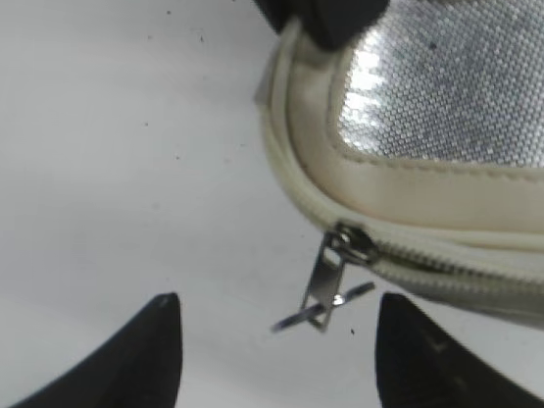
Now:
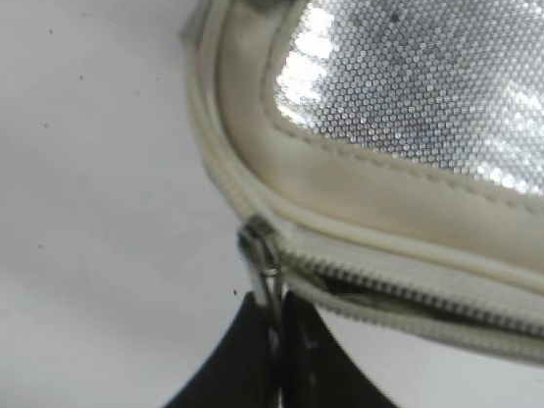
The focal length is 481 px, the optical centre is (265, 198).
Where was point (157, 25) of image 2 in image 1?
[235, 100]
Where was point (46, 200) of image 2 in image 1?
[166, 270]
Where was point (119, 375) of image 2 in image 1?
out of view
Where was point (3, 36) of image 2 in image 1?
[114, 139]
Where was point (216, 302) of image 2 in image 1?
[331, 342]
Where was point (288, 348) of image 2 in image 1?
on the gripper
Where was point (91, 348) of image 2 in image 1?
[224, 402]
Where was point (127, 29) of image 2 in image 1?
[211, 110]
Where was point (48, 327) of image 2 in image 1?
[184, 386]
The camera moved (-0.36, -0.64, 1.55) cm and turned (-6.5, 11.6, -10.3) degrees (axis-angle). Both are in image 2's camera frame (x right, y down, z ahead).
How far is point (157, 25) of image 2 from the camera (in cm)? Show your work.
Match in image 1: (235, 100)
Lens distortion: small
With the camera's turn undone = (235, 100) rotated by (6.5, -11.6, 10.3) degrees = (157, 25)
Shift in x = 157 − 157 = 0 px, too small to triangulate
Depth ≈ 25.6 cm
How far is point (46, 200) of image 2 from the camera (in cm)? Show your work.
Match in image 1: (166, 270)
Lens distortion: small
With the camera's turn undone = (166, 270) rotated by (6.5, -11.6, 10.3) degrees = (53, 189)
Shift in y = 189 − 200 = -11 px
Pixels from centre = 189 − 198 = -9 px
Depth = (focal length × move down − pixels from centre × move ahead) ÷ shift = (481 × (-0.64) − (-9) × 1.55) ÷ (-11) = (-307.84 − (-13.95)) ÷ (-11) = -293.89 ÷ (-11) = 26.7 cm
